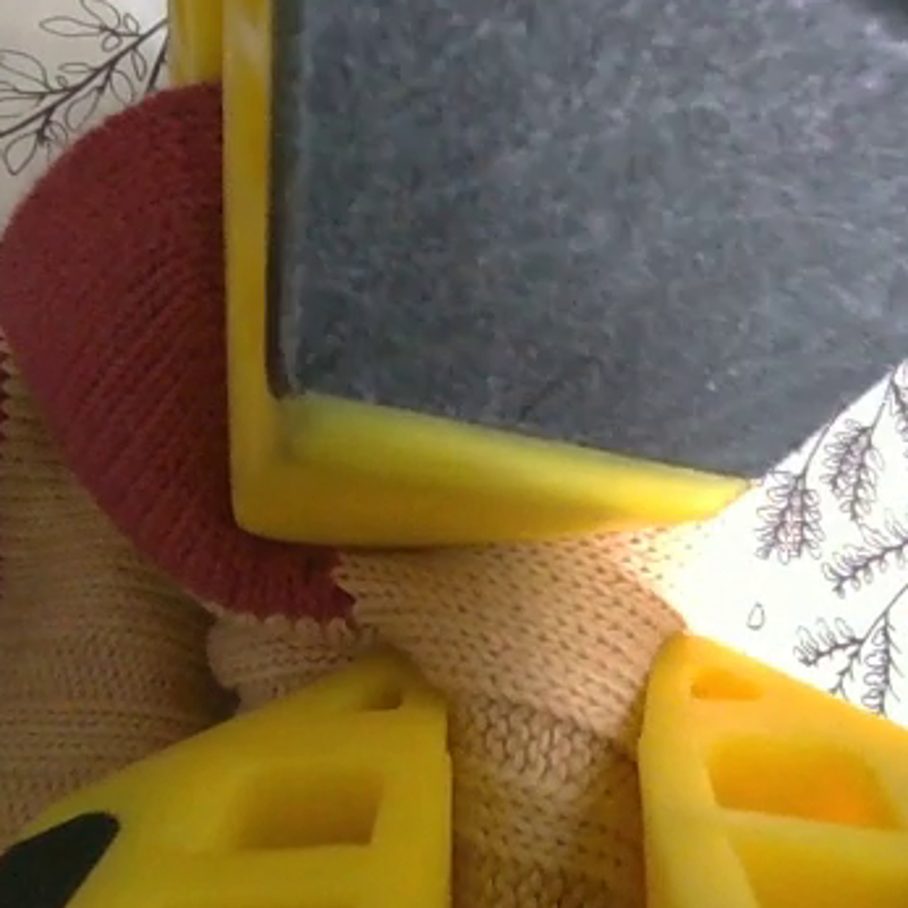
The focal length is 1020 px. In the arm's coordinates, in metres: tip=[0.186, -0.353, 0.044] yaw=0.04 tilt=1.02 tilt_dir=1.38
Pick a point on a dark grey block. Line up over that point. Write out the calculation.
Dark grey block: at (652, 153)
Going straight down, the gripper lands at: (543, 696)
Gap right in the image ≈ -0.016 m, after correcting for the viewing angle (in raw pixels, the point is right of the landing spot)
Gap up in the image ≈ 0.014 m
Image right, in the arm's axes = (cos(yaw), sin(yaw)) = (cos(0.04), sin(0.04)) = (0.999, 0.040)
Image up, in the arm's axes = (-sin(yaw), cos(yaw)) = (-0.040, 0.999)
Move = gap right × image right + gap up × image up = -0.016 × (0.999, 0.040) + 0.014 × (-0.040, 0.999) = (-0.017, 0.013) m
Target = tip + move = (0.186, -0.353) + (-0.017, 0.013) = (0.169, -0.340) m
Length of the move = √((-0.017)² + 0.013²) = 0.021 m
Already lined up (within 0.02 m)? 0.021 ≥ 0.02, so no
